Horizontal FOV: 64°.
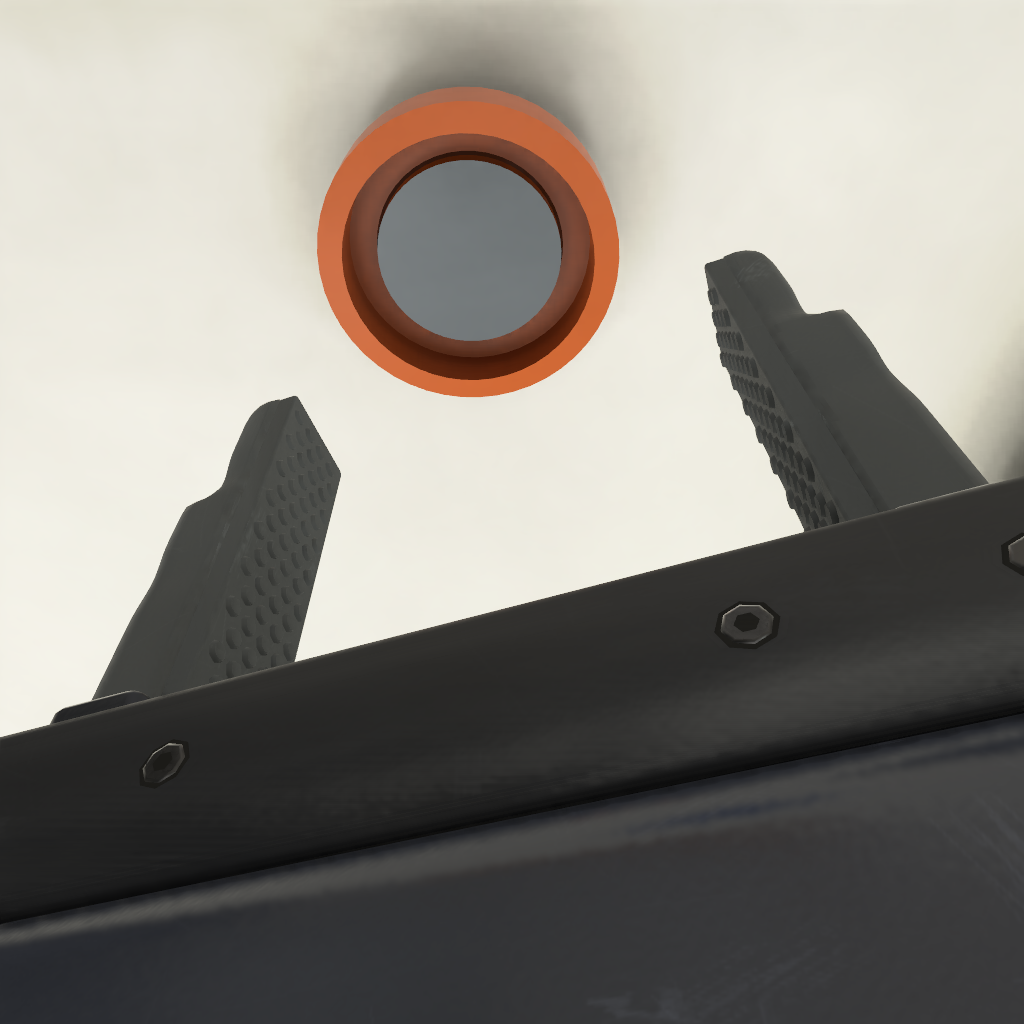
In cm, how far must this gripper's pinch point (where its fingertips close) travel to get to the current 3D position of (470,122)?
11.7

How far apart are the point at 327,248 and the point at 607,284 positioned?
90 millimetres

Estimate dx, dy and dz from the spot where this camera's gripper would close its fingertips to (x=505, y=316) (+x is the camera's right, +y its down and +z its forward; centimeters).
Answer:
(-0.1, -4.1, 12.5)

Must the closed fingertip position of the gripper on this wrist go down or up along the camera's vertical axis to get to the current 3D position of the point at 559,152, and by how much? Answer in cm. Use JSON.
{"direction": "up", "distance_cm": 8.0}

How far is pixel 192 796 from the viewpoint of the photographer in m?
0.07

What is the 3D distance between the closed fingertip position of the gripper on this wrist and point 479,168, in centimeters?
12.4

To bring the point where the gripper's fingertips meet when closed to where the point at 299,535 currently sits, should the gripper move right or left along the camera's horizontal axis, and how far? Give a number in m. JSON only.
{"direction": "left", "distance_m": 0.035}

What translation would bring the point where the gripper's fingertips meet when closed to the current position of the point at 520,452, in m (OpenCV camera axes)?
(0.005, -0.002, 0.217)

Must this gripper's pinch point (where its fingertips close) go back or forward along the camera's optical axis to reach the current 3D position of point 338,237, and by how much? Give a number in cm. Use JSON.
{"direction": "forward", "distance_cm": 9.8}

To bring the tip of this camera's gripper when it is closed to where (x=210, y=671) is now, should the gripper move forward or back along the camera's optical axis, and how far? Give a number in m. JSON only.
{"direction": "back", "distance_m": 0.050}

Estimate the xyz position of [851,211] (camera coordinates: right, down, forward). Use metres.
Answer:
(0.128, -0.113, 0.306)

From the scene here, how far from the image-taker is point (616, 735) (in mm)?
58

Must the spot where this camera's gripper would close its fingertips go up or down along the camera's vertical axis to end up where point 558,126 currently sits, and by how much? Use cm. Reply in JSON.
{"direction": "up", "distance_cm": 9.0}

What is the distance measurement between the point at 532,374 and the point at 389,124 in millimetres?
91

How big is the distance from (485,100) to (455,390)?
0.306 feet

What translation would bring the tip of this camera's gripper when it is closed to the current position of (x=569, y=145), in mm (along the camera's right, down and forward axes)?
(18, -82, 84)

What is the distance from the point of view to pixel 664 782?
0.06 metres

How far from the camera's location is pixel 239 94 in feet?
0.92

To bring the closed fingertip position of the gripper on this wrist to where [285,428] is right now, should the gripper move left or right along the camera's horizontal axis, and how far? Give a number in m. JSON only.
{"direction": "left", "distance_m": 0.040}

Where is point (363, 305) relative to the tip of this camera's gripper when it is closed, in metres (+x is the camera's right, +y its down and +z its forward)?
(-0.049, -0.044, 0.121)
